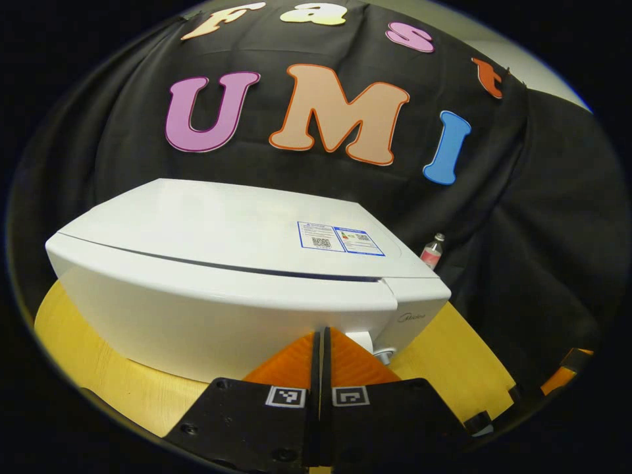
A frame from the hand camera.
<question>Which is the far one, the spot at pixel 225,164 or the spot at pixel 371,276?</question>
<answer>the spot at pixel 225,164</answer>
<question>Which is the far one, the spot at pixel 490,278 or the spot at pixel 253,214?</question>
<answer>the spot at pixel 490,278</answer>
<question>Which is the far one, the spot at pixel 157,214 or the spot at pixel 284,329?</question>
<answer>the spot at pixel 157,214</answer>
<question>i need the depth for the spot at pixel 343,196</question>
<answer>577 mm</answer>
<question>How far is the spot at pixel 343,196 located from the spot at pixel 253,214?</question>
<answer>398 mm</answer>
